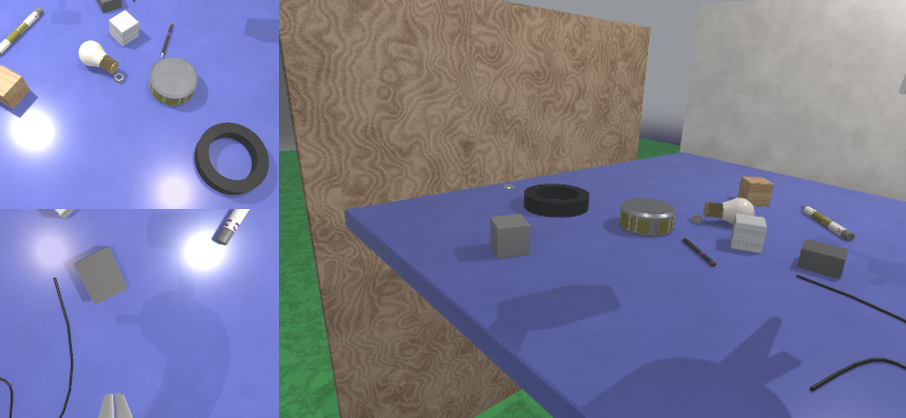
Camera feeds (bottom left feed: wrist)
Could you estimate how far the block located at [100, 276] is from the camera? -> 30.7 cm
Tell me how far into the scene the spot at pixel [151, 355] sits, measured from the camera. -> 36.7 cm
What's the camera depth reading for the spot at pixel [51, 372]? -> 35.4 cm
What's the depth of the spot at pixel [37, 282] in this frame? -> 32.5 cm
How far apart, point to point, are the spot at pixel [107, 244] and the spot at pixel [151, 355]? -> 15.3 cm
